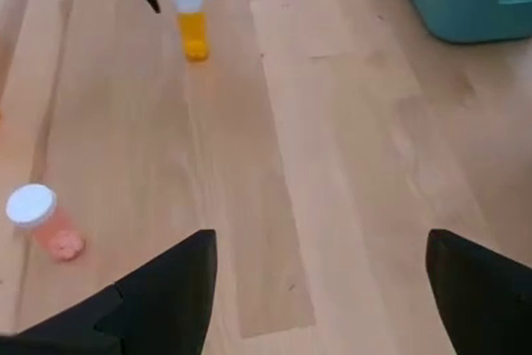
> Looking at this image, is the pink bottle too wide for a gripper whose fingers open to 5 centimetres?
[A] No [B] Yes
[A] No
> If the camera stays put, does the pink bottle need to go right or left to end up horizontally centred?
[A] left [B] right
[B] right
